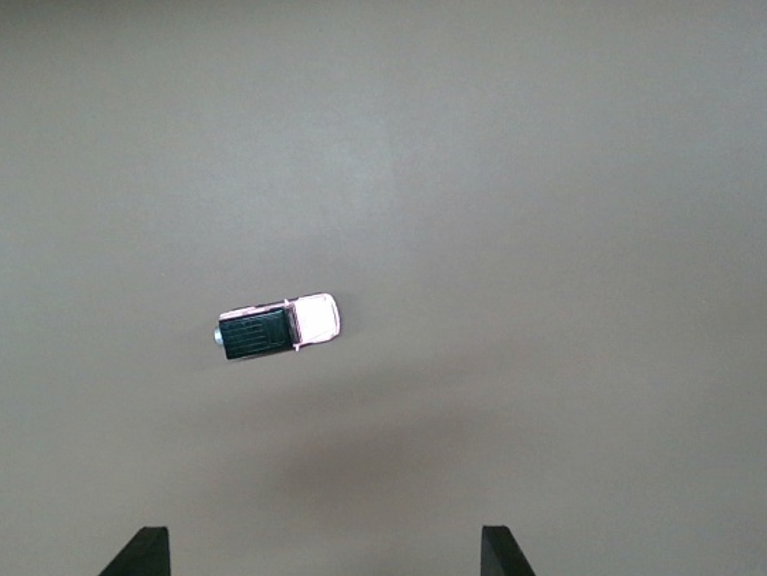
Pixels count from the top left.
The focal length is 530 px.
Q: Horizontal and vertical move so the jaws point at the jeep located at (278, 327) (centimeters)?
A: 7.6cm to the left, then 3.6cm up
Q: Determine if the end effector, advanced 90cm along its pointing direction, would still be short of the jeep located at (278, 327). True or false?
A: false
